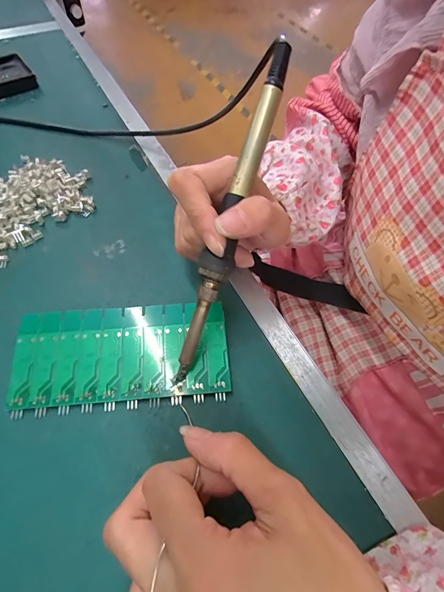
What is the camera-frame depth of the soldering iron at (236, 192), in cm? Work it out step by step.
Edges: (291, 50), (175, 381)
Physical size across the view ≈ 21.0 cm
Size in pixels = √((291 − 175)² + (381 − 50)²) = 351 px
Focal length ≈ 330 px
Depth = focal length × physical size ÷ size in pixels = 330 × 21.0 ÷ 351 = 19.7 cm
